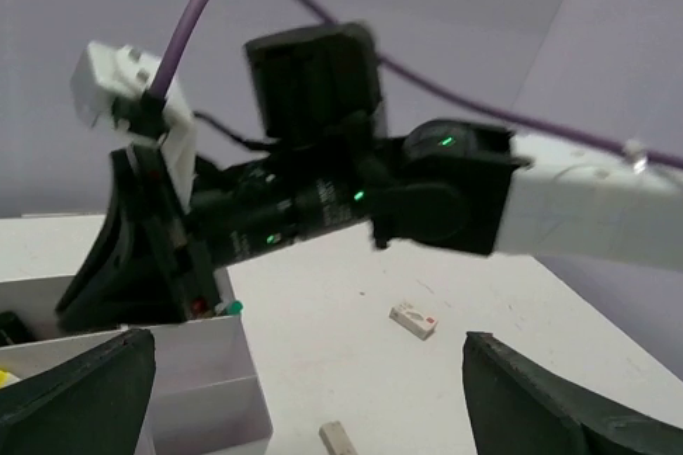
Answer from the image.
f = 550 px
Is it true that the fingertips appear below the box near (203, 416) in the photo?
No.

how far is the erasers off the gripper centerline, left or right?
It comes to 2 centimeters to the right.

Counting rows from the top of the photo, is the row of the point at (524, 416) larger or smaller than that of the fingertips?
The row number is larger for the point at (524, 416).

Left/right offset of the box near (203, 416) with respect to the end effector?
Roughly 10 centimeters to the left for the box.

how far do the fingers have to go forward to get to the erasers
Still 12 centimeters.

